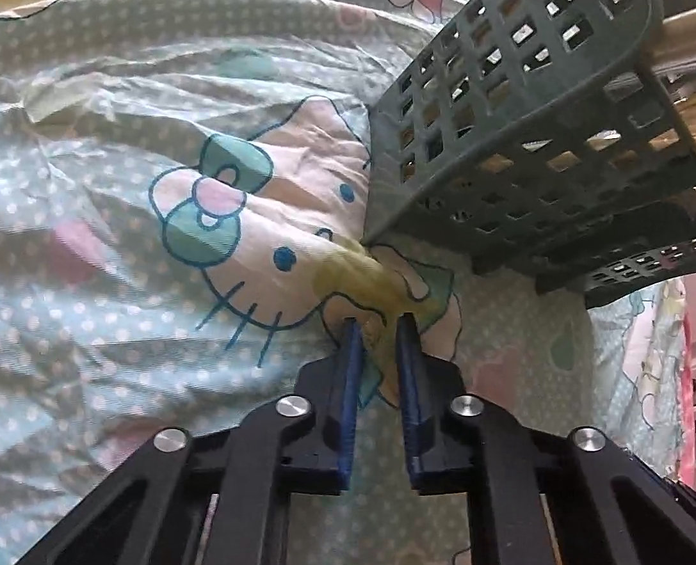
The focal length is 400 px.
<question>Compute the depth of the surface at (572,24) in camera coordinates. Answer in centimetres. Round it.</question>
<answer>7</answer>
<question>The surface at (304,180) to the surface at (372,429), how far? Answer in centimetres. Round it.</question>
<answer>8</answer>
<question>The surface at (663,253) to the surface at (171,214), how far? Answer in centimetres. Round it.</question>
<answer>21</answer>
